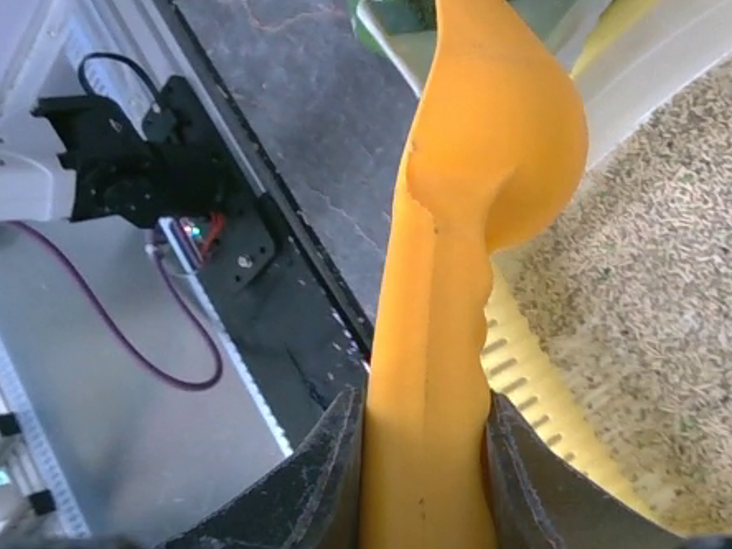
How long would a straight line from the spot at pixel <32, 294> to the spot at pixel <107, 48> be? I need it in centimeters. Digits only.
30.6
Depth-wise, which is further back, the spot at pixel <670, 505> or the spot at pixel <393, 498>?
spot at pixel <670, 505>
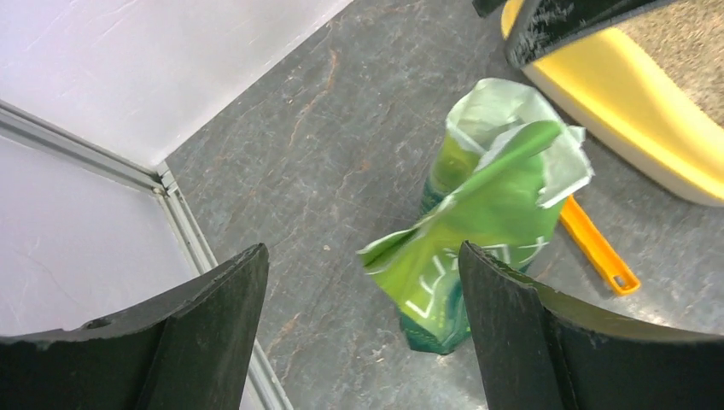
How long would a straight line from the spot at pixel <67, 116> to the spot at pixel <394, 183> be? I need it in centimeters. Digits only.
47.5
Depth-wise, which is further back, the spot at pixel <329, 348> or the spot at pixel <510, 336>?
spot at pixel <329, 348>
